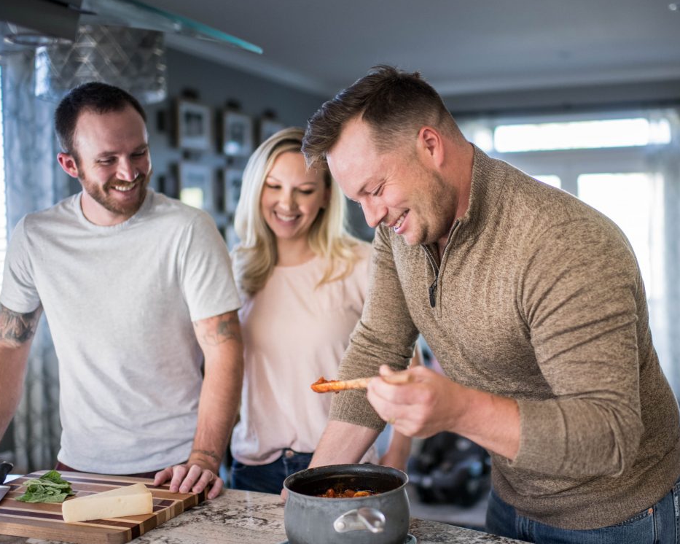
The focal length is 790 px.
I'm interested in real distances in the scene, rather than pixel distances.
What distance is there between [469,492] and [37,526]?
3.26m

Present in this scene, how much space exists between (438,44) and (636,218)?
293 cm

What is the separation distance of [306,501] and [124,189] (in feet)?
3.36

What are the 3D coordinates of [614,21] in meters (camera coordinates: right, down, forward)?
(1.83, -1.67, 5.29)

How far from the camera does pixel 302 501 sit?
3.94 feet

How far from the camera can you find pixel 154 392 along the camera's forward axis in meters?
1.92

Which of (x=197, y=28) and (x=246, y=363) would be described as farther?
(x=246, y=363)

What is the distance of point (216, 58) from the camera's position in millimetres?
6045

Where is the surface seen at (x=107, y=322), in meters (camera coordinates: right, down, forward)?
(-0.56, 0.12, 1.91)

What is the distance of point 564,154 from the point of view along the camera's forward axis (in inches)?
305

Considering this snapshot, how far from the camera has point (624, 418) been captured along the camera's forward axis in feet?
3.85

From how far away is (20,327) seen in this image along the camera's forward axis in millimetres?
2052

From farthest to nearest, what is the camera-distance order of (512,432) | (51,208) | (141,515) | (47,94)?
(47,94)
(51,208)
(141,515)
(512,432)

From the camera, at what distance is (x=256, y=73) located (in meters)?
6.67

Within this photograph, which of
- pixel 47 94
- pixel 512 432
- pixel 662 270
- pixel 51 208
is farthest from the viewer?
pixel 662 270

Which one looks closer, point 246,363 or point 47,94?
point 246,363

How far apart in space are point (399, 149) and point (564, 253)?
13.5 inches

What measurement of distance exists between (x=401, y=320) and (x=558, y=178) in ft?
21.4

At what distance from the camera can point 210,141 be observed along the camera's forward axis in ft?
19.6

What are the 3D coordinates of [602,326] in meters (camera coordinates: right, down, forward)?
(0.40, 0.08, 1.20)

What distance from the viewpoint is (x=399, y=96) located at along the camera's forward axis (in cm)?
141

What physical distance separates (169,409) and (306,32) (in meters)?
3.98

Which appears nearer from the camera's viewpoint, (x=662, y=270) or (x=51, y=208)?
(x=51, y=208)
